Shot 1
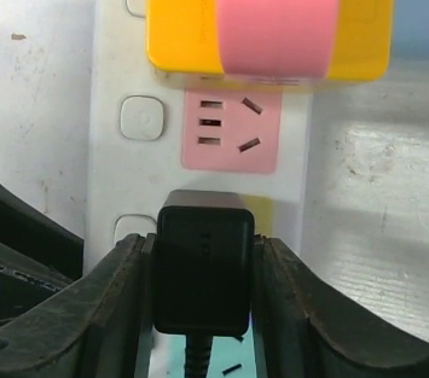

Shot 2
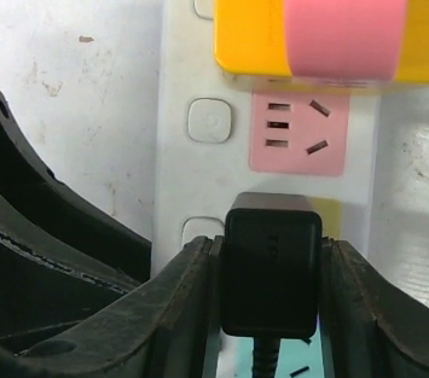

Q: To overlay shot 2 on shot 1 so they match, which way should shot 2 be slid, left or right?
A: Left.
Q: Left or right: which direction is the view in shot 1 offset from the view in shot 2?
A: Right.
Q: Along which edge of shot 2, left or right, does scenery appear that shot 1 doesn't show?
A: Left.
